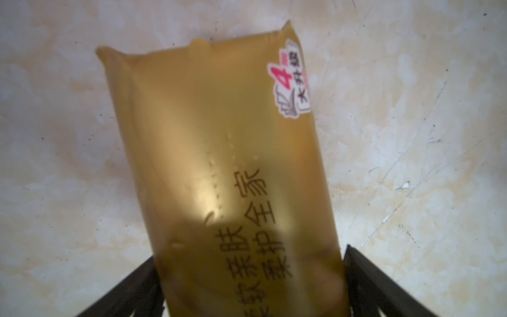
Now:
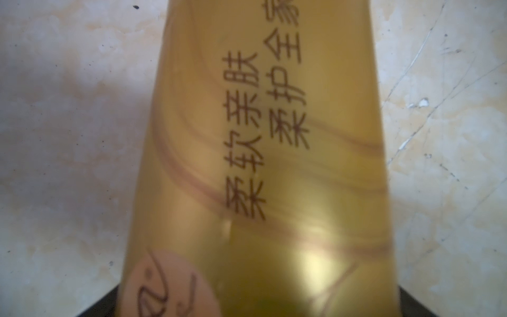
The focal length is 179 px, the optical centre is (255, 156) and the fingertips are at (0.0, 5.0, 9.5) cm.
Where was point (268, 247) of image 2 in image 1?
out of view
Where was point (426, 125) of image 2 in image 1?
[404, 203]
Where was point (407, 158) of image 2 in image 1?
[386, 228]
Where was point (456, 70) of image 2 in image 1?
[433, 158]
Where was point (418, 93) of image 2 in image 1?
[403, 177]
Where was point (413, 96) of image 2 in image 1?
[400, 180]
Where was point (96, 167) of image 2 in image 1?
[125, 250]
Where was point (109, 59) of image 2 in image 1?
[113, 134]
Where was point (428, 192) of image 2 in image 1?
[396, 251]
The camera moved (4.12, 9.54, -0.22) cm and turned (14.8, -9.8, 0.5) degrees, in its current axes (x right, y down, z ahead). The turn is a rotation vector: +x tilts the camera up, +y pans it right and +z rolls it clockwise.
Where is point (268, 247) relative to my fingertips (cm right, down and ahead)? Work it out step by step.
In image 1: out of view, so can't triangulate
Depth by eye ≈ 5.1 cm
Right of the camera ≈ 0.4 cm
Down from the camera ≈ 2.4 cm
From the fingertips = (right, down, depth) - fingertips = (0.4, 2.4, 5.1) - (0.0, 5.0, 9.5) = (0.4, -2.6, -4.4) cm
Between the fingers? no
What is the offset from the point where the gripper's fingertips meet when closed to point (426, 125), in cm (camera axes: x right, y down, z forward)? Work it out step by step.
In image 1: (404, 203)
Lens distortion: small
With the camera's turn undone = (404, 203) rotated by (-14.8, 9.8, -0.5) degrees = (492, 272)
Shift in y = 272 - 125 = 147 px
Pixels from centre = 272 - 156 = 116 px
Depth = (focal length * move down - pixels from centre * move ahead) / shift = (179 * 9.54 - 116 * (-0.22)) / 147 = (1707.66 - (-25.52)) / 147 = 1733.18 / 147 = 11.8 cm
Right of the camera = (x - centre x) * depth / focal length = (426 - 255) * 11.8 / 179 = 11.3 cm
Down from the camera = (y - centre y) * depth / focal length = (125 - 156) * 11.8 / 179 = -2.0 cm
From the fingertips = (right, down, depth) - fingertips = (11.3, -2.0, 11.8) - (0.0, 5.0, 9.5) = (11.3, -7.0, 2.3) cm
Between the fingers? no
